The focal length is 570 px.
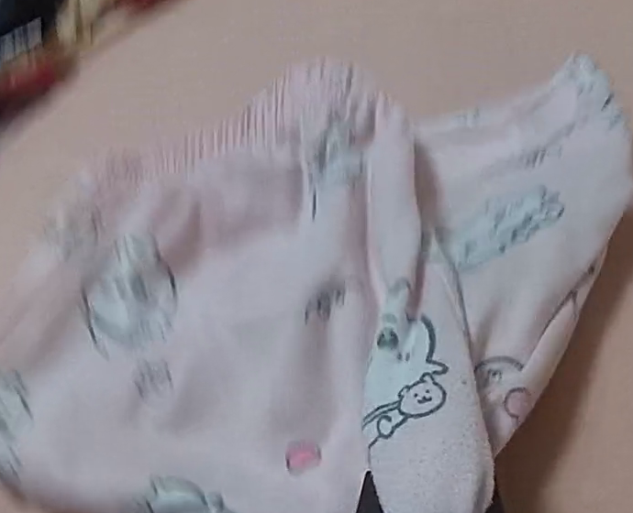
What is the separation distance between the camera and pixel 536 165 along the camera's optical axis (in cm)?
18.1

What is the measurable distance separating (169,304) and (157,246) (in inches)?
1.08

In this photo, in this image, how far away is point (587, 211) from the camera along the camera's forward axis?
161 mm

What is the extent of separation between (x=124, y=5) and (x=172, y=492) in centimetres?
56.6

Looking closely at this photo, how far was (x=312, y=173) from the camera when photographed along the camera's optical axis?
0.20 m

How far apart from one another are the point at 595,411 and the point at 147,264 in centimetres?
16.7

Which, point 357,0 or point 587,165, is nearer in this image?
point 587,165

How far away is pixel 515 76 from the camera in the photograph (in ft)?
0.84

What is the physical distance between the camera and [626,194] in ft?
0.54

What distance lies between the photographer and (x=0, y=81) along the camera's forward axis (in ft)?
1.61

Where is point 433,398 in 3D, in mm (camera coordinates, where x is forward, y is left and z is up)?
(121, -25, -31)

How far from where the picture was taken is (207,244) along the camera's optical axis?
8.45 inches

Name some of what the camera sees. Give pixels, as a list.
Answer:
- pants (249, 328)

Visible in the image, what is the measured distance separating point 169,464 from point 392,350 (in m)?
0.08

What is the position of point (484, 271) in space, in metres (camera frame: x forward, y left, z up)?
(0.156, -0.047, -0.004)

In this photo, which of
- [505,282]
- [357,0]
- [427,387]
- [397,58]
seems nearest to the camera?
[427,387]

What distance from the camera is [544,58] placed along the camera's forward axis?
10.25 inches

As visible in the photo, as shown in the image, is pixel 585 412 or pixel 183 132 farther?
pixel 183 132
